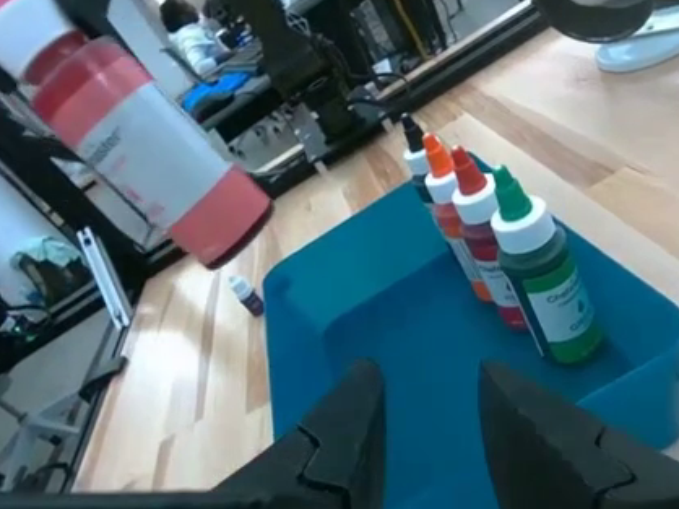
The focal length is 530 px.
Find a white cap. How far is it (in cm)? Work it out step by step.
Pixel: (522, 234)
Edge pixels: (498, 240), (550, 213)
Apparent size = sqrt((550 - 498)^2 + (240 - 213)^2) = 59 px
True size ≈ 2.6 cm
Depth = focal length * true size / apparent size = 530 * 2.6 / 59 = 23.4 cm
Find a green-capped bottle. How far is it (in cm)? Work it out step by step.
Pixel: (536, 262)
Edge pixels: (506, 277), (569, 253)
Apparent size = sqrt((569 - 506)^2 + (277 - 253)^2) = 67 px
True size ≈ 3.1 cm
Depth = focal length * true size / apparent size = 530 * 3.1 / 67 = 24.5 cm
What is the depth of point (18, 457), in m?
2.283
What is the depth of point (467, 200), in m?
0.280
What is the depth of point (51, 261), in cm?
357.2
